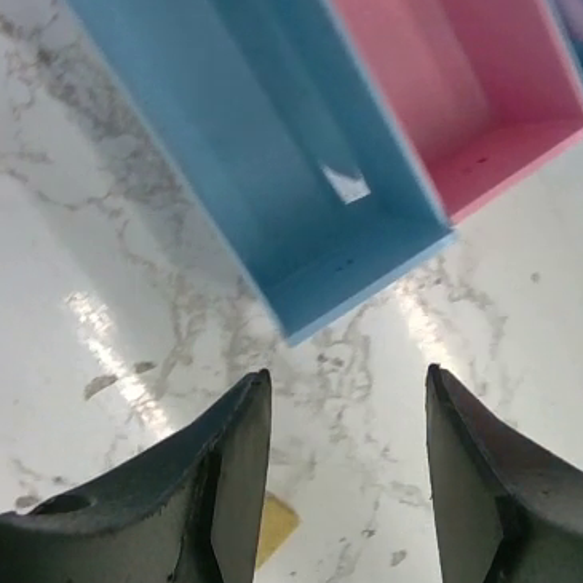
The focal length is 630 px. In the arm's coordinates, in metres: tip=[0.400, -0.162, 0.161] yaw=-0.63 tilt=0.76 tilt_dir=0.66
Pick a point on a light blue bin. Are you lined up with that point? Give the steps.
Light blue bin: at (208, 16)
Spot straight below the gripper: (291, 323)
Offset right in the image ≈ -0.024 m
Offset up in the image ≈ 0.121 m
Image right, in the arm's axes = (cos(yaw), sin(yaw)) = (cos(-0.63), sin(-0.63)) = (0.808, -0.589)
Image up, in the arm's axes = (-sin(yaw), cos(yaw)) = (0.589, 0.808)
Move = offset right × image right + offset up × image up = -0.024 × (0.808, -0.589) + 0.121 × (0.589, 0.808) = (0.052, 0.112) m
Goal = tip + move = (0.400, -0.162) + (0.052, 0.112) = (0.452, -0.050) m
Length of the move = √(0.052² + 0.112²) = 0.123 m
Lined up (within 0.02 m)? 0.123 ≥ 0.02, so no
